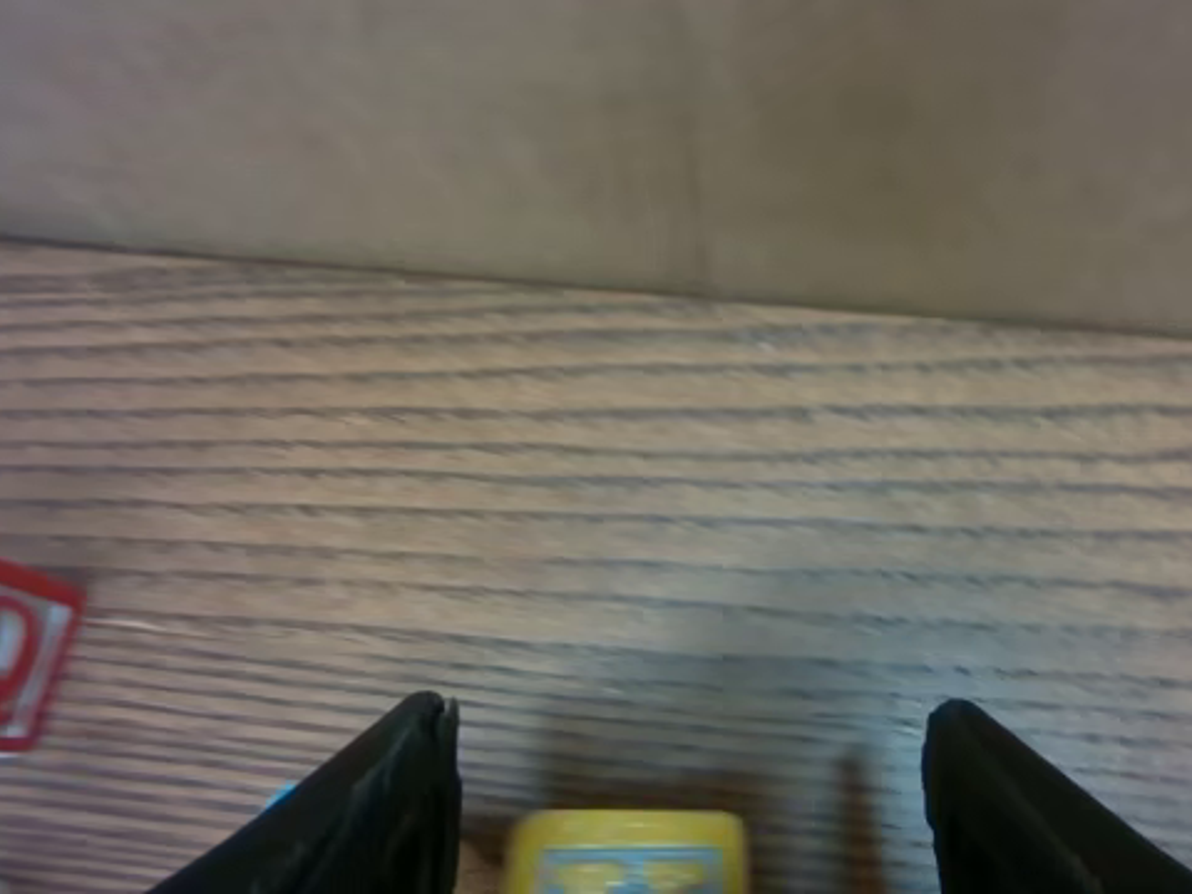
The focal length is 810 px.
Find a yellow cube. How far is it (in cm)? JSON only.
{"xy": [629, 855], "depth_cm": 10.1}
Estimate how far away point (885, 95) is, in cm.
12.3
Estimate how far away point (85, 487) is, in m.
0.163
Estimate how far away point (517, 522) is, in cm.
15.5
